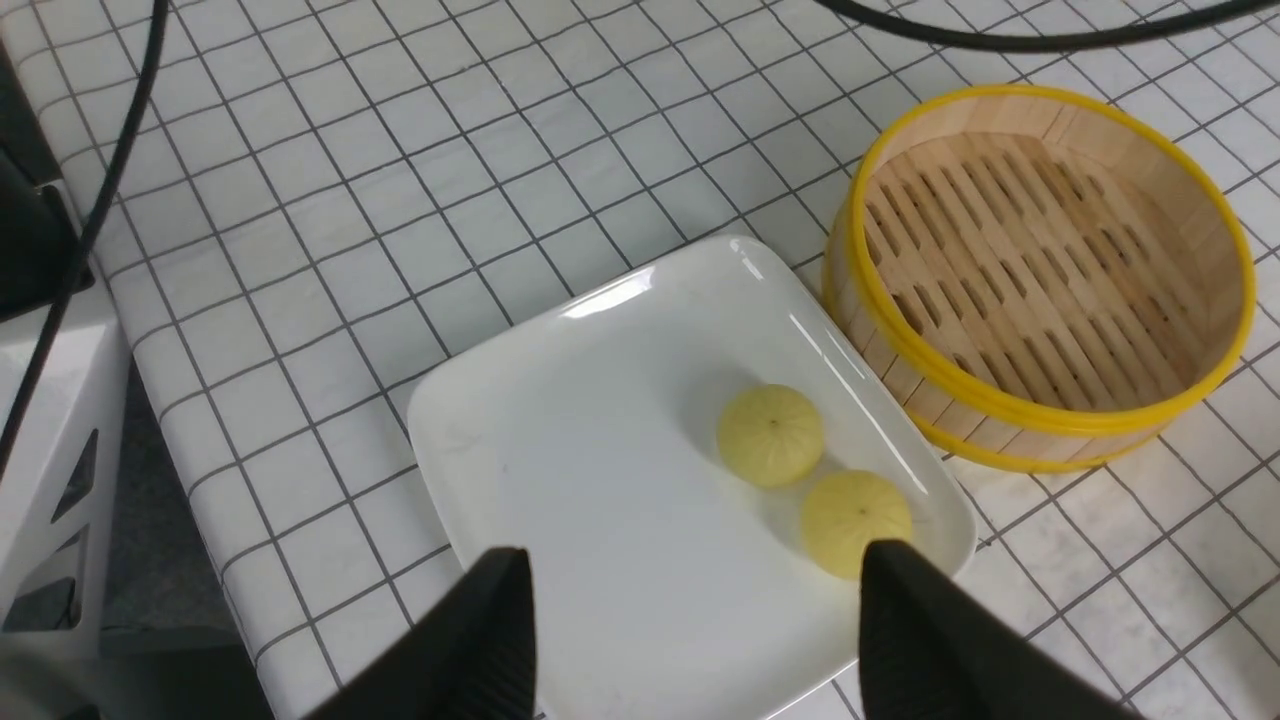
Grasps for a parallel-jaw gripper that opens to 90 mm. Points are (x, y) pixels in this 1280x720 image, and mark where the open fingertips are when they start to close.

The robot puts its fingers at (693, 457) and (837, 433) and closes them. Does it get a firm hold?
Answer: Yes

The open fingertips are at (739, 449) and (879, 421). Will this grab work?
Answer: No

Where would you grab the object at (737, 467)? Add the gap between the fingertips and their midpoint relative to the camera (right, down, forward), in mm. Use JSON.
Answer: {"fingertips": [[699, 423], [836, 470]], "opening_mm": 78, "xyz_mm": [59, 38, 490]}

